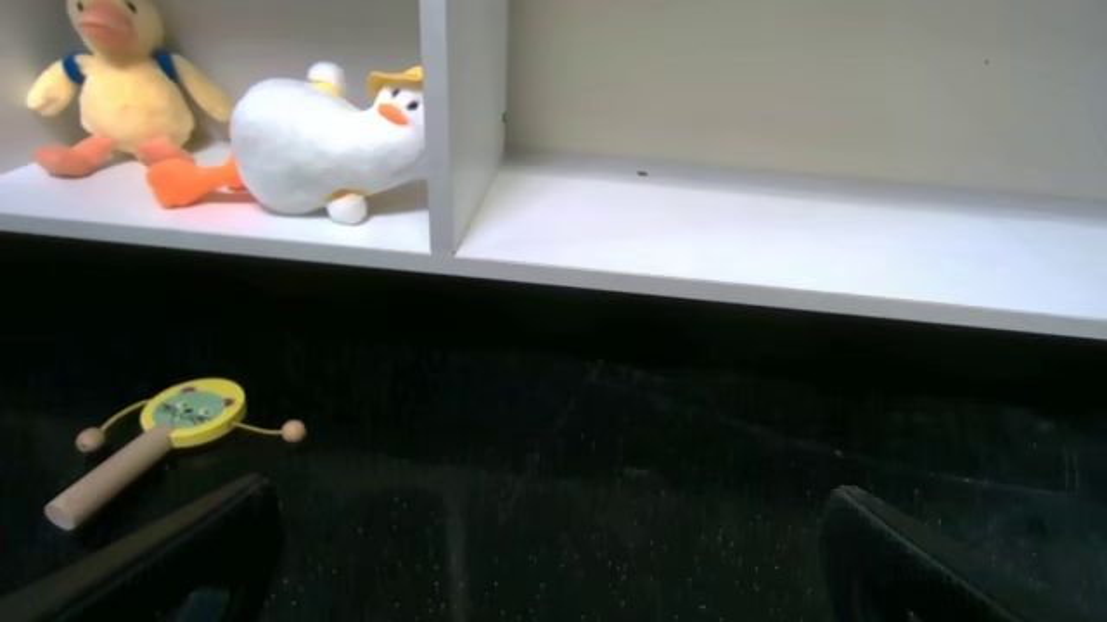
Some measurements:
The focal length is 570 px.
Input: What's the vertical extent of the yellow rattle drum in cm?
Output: Approx. 1.9 centimetres
